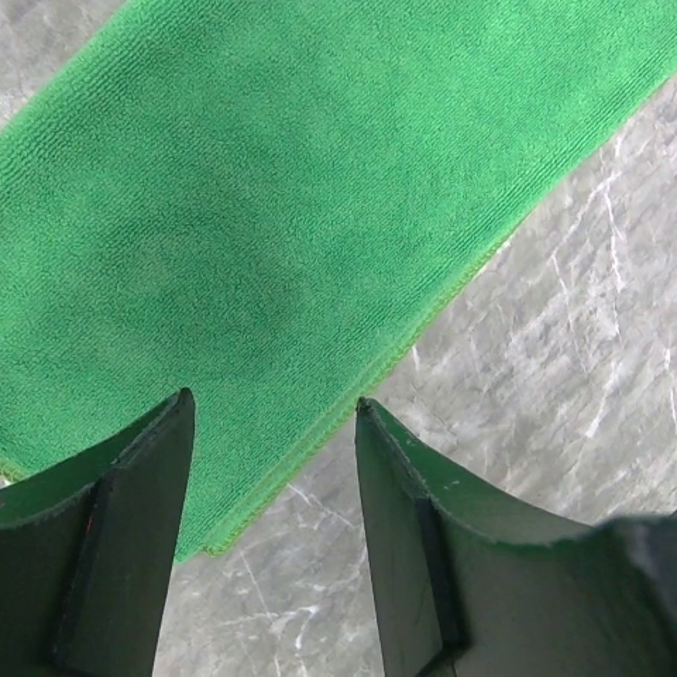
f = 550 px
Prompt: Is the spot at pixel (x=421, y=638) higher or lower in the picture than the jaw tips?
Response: lower

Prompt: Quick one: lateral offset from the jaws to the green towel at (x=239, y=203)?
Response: 1.3 centimeters left

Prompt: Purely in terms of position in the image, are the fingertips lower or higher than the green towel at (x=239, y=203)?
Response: lower

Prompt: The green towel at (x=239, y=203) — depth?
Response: 18.0 centimeters

